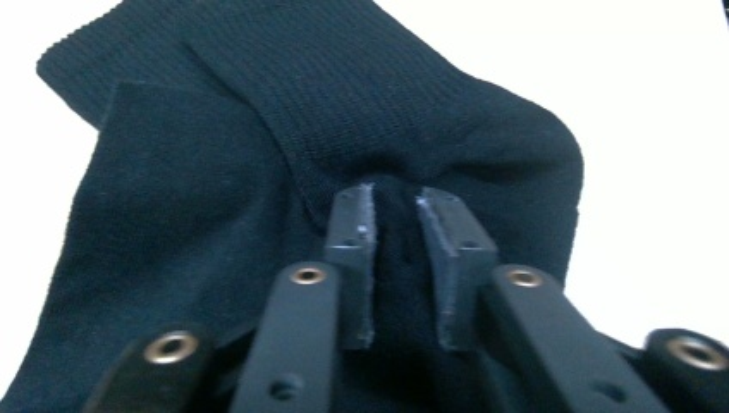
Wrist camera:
depth of the black sock seen at (344,85)
In inches, please.
approx. 5.1 inches
Relative to the camera, is the surface at (679,114) farther off than the surface at (83,214)? Return a boolean.
true
Find how much deeper the surface at (198,33) is than the surface at (109,336) in this image. In inches, please.
approx. 2.0 inches
From where the camera sits, does the surface at (635,124) lie nearer than the surface at (389,277)? Return a boolean.
false
From the camera's point of view, is the surface at (232,212) more than 3.2 inches away? Return a boolean.
true
Measure how far the black sock seen at (344,85) and the surface at (232,212) are from each other. In inches, please.
approx. 2.2 inches
